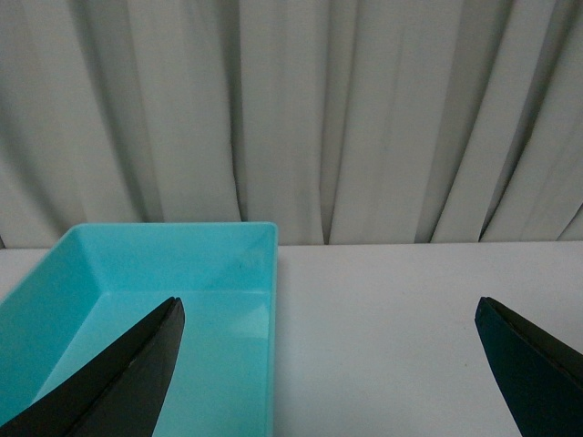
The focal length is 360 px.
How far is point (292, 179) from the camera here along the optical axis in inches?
19.82

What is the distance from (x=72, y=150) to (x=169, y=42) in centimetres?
19.2

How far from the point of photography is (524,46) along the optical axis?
41.2 cm

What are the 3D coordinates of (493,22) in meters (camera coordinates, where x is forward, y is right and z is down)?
(0.415, 0.233, -0.232)

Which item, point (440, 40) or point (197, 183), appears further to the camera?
point (197, 183)

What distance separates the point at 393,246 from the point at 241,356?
30.4 cm

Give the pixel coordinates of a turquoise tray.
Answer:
(174,228)

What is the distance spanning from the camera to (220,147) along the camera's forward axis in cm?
46.8

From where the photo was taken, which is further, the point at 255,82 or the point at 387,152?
the point at 387,152

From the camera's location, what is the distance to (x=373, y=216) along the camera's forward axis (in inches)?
21.52

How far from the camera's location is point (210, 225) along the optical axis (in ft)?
1.397

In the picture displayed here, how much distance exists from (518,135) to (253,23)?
378 mm

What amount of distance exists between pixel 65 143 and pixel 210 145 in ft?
0.599

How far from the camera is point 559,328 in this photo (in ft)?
1.433

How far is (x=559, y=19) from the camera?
0.421 meters

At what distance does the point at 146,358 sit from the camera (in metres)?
0.079

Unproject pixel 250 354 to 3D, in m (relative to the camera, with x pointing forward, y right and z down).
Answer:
(0.394, -0.044, 0.142)
